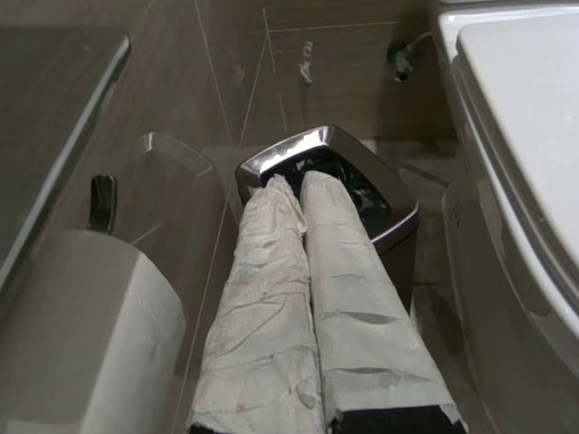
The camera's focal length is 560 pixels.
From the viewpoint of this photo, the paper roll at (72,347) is 9.0 inches away.
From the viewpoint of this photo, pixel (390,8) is 38.8 inches away.
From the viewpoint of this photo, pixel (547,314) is 17.9 inches away.
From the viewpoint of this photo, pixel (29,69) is 8.0 inches away.
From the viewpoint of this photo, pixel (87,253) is 10.1 inches away.
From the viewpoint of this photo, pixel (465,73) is 24.8 inches away.
